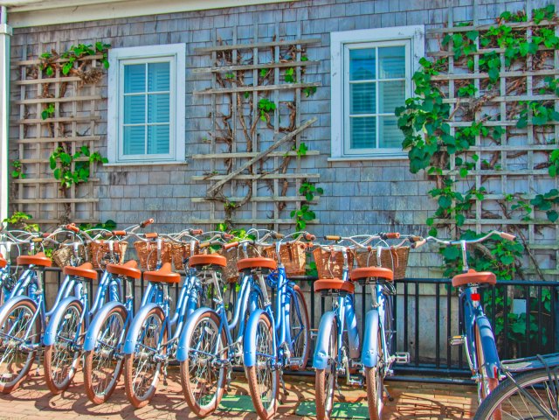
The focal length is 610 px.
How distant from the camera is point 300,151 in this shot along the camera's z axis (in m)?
6.92

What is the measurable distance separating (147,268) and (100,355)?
82 cm

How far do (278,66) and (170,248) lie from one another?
115 inches

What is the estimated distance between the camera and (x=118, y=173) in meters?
7.54

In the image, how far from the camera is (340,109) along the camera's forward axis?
689 centimetres

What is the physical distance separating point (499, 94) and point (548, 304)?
2.25 m

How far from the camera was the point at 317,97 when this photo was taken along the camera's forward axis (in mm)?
6992

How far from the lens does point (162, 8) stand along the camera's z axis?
24.5ft

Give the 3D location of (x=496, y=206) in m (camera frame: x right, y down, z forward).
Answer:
(2.33, -0.04, 6.54)

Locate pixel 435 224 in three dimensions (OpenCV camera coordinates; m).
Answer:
(1.69, 0.16, 6.64)

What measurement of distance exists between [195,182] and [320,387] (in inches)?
158

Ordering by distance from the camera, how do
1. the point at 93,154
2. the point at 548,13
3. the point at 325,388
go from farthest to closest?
the point at 93,154
the point at 548,13
the point at 325,388

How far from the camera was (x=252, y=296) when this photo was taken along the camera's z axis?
15.1 ft

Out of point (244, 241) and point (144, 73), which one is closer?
point (244, 241)

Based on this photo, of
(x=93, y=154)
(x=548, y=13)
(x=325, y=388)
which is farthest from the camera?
(x=93, y=154)

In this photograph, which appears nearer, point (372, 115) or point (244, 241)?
point (244, 241)

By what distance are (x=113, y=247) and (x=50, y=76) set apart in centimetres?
355

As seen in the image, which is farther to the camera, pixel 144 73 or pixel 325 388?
pixel 144 73

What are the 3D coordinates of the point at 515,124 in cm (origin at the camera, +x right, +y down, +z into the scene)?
(250, -90, 646)

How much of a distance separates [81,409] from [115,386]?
288mm

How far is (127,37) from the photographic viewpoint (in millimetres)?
7617

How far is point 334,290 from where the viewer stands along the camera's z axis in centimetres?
429

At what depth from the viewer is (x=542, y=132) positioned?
6453mm
